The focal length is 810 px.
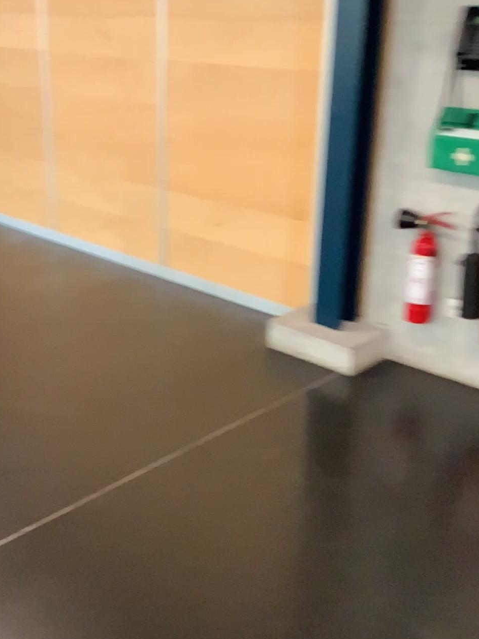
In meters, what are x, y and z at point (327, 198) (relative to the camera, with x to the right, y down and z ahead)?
(0.40, -0.56, 3.74)

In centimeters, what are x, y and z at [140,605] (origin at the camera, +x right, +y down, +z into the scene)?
(-28, 81, 230)

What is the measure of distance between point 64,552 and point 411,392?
1.80m

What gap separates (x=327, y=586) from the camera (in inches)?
95.0

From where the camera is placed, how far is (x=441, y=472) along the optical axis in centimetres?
304

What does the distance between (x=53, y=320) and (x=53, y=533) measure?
189 cm

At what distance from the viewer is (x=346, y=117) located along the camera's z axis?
361 centimetres

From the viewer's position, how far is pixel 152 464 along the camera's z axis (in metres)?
3.00

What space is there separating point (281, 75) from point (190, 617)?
2.78 m

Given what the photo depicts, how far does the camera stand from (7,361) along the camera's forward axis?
12.5 ft

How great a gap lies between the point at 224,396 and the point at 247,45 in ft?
6.18

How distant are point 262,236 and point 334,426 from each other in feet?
4.74

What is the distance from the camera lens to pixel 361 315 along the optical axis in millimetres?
3953

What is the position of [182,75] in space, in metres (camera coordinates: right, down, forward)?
(-0.32, -1.38, 4.52)

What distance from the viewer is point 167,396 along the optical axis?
3526 millimetres

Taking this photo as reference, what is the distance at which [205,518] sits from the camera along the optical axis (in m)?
2.71

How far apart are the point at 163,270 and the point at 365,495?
242cm

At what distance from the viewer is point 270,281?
449 cm
